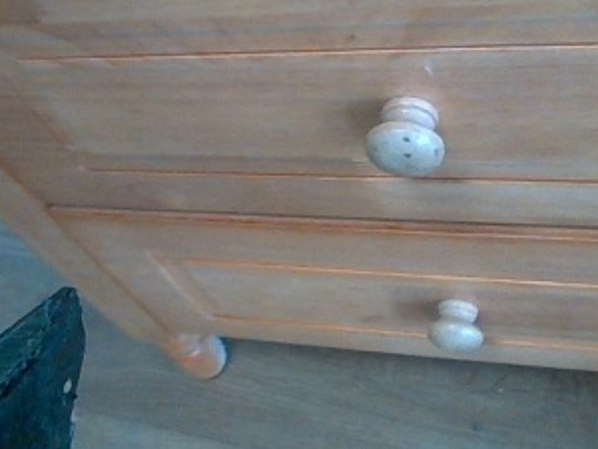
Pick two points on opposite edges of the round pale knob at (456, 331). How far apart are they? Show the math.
Physical size ≈ 2.3 cm
Edge pixels: (456, 300), (456, 352)
Apparent size = 352 − 300 = 52 px
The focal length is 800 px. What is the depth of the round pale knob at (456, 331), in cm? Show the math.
Distance from the camera = focal length × physical size ÷ apparent size = 800 × 2.3 ÷ 52 = 35.4 cm
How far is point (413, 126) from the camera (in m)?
0.24
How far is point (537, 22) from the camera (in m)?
0.21
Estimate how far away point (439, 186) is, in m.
0.28
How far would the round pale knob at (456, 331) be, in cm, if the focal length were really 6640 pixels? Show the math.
Distance from the camera = focal length × physical size ÷ apparent size = 6640 × 2.3 ÷ 52 = 293.7 cm
